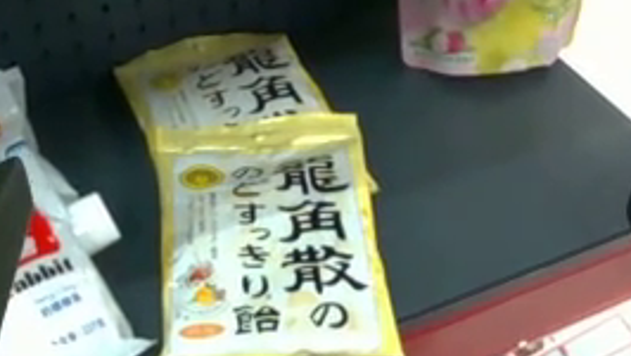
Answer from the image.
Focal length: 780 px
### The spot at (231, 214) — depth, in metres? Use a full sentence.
From where the picture was taken, the spot at (231, 214) is about 0.455 m away.

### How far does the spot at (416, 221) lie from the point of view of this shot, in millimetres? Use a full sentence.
The spot at (416, 221) has a depth from the camera of 489 mm.

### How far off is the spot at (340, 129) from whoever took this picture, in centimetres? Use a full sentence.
From where the picture was taken, the spot at (340, 129) is about 52.1 cm away.

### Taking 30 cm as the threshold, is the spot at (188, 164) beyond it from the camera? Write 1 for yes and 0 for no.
1

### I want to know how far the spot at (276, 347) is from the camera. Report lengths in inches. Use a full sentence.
The spot at (276, 347) sits 15.5 in from the camera.

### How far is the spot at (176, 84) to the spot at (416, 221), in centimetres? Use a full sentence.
A straight line from the spot at (176, 84) to the spot at (416, 221) would be 19.7 cm long.

